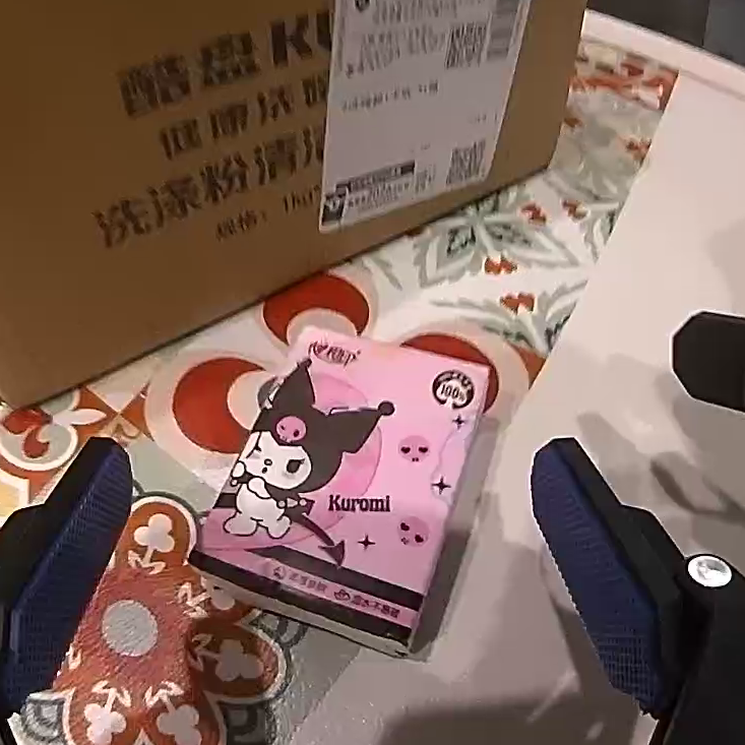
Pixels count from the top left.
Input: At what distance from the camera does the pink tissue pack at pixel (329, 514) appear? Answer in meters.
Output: 0.129 m
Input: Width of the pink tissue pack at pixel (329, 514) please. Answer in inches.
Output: 1.9 in
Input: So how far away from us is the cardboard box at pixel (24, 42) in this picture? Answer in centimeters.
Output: 10.8 cm
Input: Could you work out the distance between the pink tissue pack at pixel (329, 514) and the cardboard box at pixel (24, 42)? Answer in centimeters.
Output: 11.8 cm
